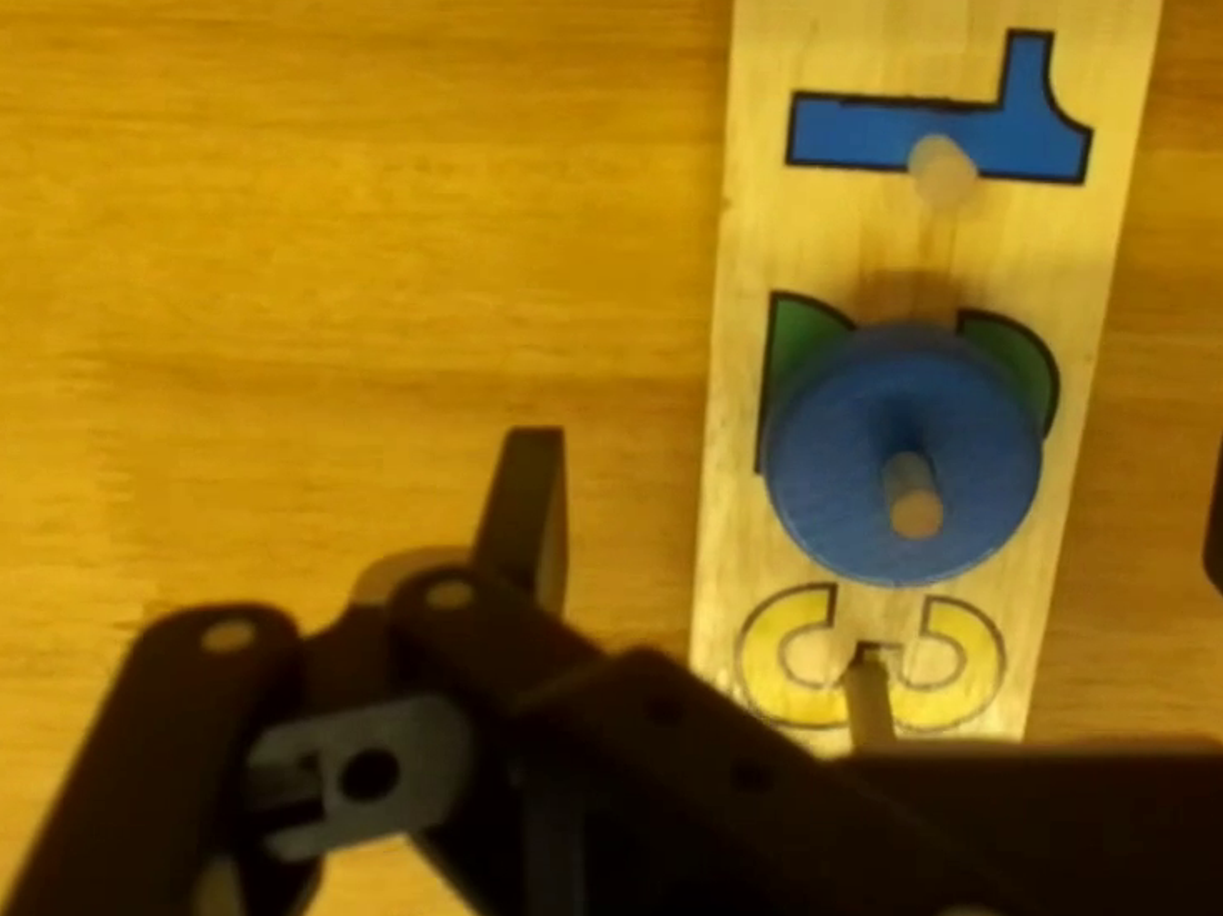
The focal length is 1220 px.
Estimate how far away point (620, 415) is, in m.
0.18
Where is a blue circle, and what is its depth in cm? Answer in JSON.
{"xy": [902, 392], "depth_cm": 16.4}
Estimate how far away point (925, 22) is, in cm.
16.0
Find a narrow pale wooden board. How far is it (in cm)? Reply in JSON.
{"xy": [865, 20], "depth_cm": 16.1}
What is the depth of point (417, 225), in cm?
17.6
